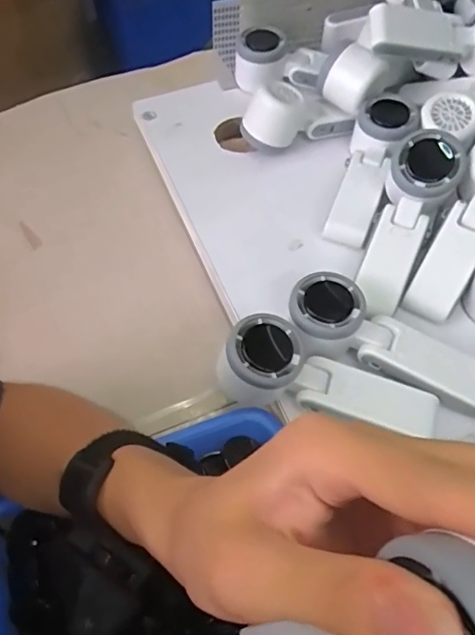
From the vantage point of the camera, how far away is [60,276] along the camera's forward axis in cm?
54.8

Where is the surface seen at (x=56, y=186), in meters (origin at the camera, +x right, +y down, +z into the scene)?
(-0.215, -0.155, 0.593)

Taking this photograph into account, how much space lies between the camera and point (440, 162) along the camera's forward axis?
45.4 cm

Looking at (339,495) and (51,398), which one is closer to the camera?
(339,495)

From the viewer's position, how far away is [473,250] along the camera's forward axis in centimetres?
45.1

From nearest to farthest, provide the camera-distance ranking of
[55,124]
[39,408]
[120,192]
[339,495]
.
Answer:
1. [339,495]
2. [39,408]
3. [120,192]
4. [55,124]

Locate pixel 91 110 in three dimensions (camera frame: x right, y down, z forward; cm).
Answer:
(-19.7, -27.6, 67.9)

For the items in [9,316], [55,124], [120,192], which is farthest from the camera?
[55,124]

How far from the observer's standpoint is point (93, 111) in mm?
679

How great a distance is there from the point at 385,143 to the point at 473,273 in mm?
166

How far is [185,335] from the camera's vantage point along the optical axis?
54.8cm

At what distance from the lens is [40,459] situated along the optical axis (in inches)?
12.69

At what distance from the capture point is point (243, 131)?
1.911 feet

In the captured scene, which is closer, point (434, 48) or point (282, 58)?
point (434, 48)

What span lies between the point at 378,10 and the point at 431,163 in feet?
0.601

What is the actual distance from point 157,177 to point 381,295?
0.971ft

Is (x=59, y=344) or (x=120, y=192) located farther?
(x=120, y=192)

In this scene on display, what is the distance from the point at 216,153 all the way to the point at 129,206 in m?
0.115

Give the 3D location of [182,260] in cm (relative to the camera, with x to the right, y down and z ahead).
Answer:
(-6.2, -6.3, 56.6)

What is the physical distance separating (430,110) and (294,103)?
0.440ft

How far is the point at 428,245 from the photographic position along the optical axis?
461 millimetres

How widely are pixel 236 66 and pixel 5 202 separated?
31.9 centimetres

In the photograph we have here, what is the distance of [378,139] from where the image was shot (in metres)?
0.530
